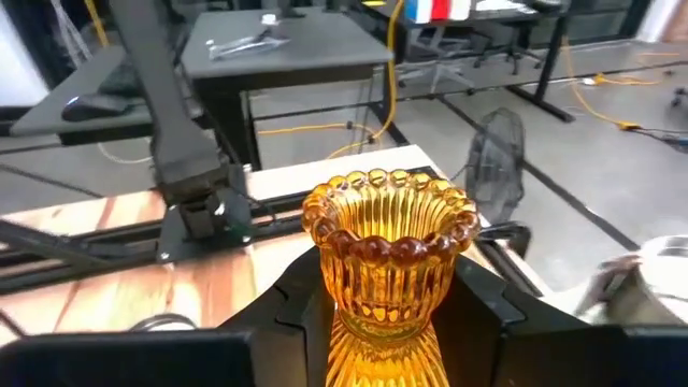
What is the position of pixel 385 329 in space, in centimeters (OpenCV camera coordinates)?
(0.7, 2.9, 7.5)

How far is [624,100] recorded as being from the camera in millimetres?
2892

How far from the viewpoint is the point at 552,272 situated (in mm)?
1500

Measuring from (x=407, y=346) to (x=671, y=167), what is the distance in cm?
282.9

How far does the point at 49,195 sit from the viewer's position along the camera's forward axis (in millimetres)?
1954

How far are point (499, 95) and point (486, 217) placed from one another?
1.90 m

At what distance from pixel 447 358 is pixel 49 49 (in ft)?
12.94

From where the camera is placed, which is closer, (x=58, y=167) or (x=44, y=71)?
(x=58, y=167)

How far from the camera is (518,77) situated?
3.30m

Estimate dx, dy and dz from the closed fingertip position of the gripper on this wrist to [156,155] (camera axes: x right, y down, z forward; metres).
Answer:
(-0.235, -0.063, 0.290)

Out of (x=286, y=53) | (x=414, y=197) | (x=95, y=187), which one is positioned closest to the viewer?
(x=414, y=197)

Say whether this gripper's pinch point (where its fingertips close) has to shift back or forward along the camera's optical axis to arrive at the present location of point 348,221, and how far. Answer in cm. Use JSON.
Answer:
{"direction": "back", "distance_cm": 2.2}

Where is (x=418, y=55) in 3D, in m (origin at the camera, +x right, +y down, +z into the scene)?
(0.603, -1.233, 3.099)

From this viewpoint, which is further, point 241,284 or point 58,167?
point 58,167

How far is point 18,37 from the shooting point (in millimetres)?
2604

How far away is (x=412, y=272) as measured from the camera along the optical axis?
6.4cm

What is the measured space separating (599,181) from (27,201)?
3252mm

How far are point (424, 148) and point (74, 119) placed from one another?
6.480 ft

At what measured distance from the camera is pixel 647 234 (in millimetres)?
1670

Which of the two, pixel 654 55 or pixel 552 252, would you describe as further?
pixel 654 55

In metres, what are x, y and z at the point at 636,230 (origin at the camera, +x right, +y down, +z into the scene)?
(1.401, 0.181, 1.691)

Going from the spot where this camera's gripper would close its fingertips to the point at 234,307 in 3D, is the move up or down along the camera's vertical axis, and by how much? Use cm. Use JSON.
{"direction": "down", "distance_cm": 12.1}

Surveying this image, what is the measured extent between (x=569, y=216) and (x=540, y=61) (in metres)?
2.51

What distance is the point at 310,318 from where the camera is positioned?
0.06 metres

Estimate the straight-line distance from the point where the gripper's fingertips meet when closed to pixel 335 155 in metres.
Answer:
2.23

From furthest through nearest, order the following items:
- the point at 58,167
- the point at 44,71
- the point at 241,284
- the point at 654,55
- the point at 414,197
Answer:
the point at 654,55
the point at 44,71
the point at 58,167
the point at 241,284
the point at 414,197

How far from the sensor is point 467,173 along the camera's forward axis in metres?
1.50
